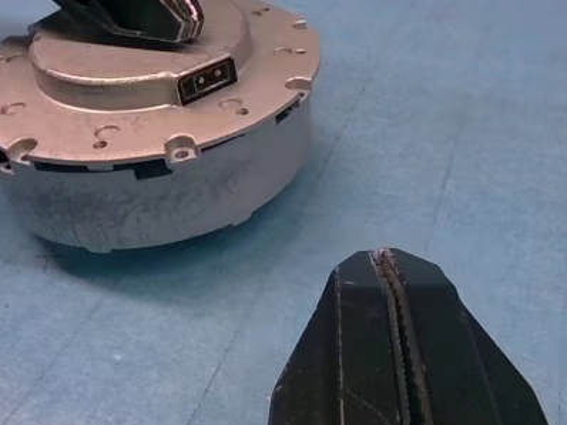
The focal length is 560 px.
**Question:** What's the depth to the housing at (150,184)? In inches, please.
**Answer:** about 5.2 in

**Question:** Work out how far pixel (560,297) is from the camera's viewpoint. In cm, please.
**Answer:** about 14.0 cm

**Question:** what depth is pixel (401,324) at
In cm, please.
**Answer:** about 7.3 cm

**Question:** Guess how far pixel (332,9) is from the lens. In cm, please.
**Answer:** about 27.0 cm

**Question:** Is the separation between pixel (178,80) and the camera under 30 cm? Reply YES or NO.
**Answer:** YES

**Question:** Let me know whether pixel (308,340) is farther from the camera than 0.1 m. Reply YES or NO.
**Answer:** NO

